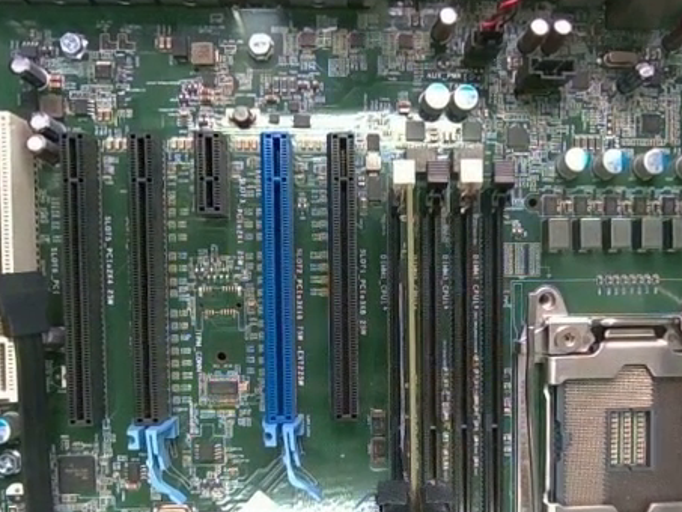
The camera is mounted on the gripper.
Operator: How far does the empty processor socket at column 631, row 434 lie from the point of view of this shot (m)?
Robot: Approximately 0.188 meters.
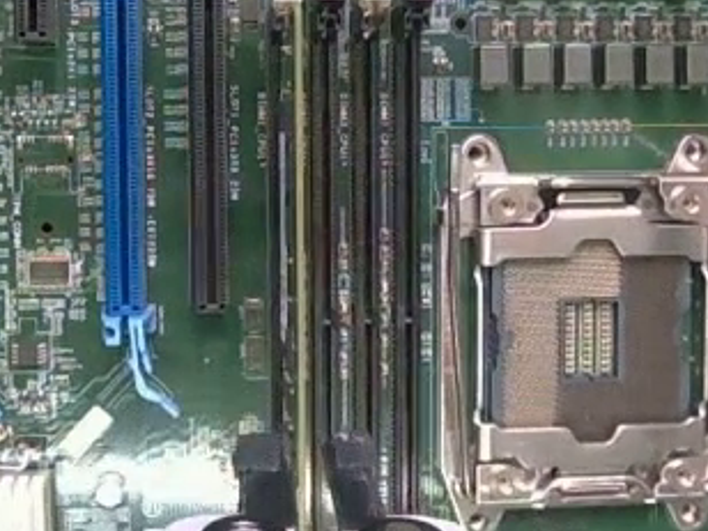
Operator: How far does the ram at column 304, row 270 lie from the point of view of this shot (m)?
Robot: Approximately 0.224 meters.
